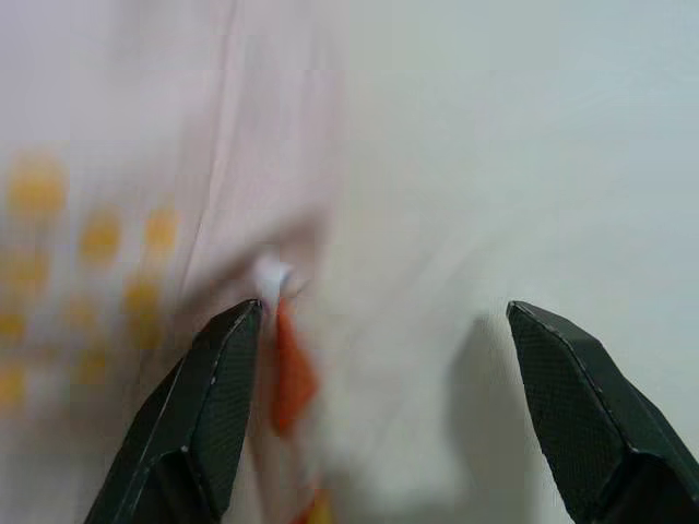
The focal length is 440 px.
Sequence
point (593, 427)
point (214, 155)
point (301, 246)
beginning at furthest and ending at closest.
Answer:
point (301, 246), point (214, 155), point (593, 427)

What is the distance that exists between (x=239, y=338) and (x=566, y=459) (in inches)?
2.69

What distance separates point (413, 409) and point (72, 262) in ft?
0.305

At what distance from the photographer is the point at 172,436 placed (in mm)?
68

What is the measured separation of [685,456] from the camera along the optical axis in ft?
0.217

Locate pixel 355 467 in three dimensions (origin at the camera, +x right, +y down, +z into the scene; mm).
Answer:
(2, 59, 122)

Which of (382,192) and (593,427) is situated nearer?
(593,427)

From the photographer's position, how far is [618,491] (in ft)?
0.235

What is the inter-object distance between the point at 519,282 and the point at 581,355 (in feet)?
0.181

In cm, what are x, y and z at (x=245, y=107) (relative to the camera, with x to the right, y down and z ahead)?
(-2.4, -3.5, 10.3)

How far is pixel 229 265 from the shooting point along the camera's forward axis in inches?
4.02

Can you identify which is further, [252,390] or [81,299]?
[252,390]

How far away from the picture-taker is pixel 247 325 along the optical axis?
98mm

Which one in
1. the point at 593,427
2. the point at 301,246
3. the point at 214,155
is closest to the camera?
the point at 593,427

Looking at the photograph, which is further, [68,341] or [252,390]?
[252,390]

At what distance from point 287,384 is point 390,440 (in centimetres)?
3.4

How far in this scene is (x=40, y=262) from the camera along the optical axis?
0.269ft

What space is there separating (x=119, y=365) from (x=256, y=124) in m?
0.061

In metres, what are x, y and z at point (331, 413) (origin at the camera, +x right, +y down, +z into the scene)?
(-0.005, 0.044, 0.125)

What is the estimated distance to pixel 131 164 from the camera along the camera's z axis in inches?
3.37

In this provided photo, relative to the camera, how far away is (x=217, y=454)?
3.02 inches

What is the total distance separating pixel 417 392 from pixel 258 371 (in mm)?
47

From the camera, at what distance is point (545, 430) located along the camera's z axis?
0.093 m
